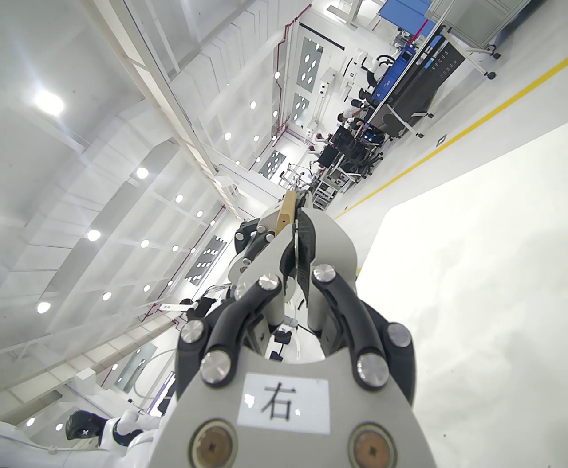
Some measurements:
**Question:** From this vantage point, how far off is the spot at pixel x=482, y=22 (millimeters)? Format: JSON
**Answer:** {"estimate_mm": 1922}

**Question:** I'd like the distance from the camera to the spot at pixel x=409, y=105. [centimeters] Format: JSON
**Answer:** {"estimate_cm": 281.3}

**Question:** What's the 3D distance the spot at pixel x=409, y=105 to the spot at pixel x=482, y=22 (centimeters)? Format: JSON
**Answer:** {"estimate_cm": 107.7}

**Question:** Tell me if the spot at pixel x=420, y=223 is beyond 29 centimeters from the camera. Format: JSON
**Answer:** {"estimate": true}

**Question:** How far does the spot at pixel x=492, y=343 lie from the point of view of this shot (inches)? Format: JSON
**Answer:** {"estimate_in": 7.9}

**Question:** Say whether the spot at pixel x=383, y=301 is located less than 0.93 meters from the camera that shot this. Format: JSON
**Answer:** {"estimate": true}

